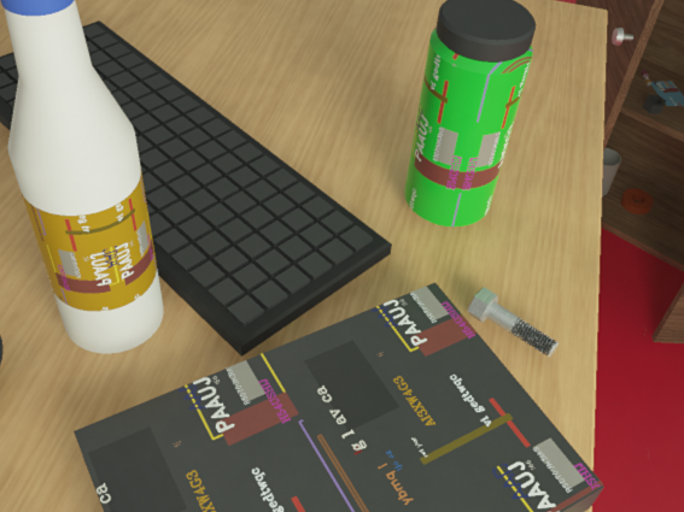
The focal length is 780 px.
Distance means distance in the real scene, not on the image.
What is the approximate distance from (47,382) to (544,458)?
281 mm

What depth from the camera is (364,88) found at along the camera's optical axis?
26.29 inches

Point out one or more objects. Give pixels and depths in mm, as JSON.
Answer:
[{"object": "bottle", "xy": [76, 164], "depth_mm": 363}, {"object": "keyboard", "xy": [215, 199], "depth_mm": 538}, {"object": "bolt", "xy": [509, 322], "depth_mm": 484}]

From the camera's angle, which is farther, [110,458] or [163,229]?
[163,229]

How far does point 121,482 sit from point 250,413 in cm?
7.3

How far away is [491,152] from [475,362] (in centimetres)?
14.3

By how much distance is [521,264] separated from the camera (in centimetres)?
53.8

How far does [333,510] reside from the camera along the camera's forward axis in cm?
38.0

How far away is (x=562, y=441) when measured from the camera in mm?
414

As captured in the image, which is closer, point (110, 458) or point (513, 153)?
point (110, 458)

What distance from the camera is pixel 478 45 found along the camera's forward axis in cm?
44.7

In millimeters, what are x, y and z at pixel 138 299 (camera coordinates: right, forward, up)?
(-116, 445, -25)

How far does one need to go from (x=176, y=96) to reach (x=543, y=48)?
347 millimetres

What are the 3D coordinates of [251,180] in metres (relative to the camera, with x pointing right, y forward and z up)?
(-0.064, 0.554, 0.054)

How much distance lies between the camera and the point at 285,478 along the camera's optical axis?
1.278 feet

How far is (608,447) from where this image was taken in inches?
55.85

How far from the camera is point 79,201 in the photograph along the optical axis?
1.234 ft

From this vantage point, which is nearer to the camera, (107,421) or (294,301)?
(107,421)
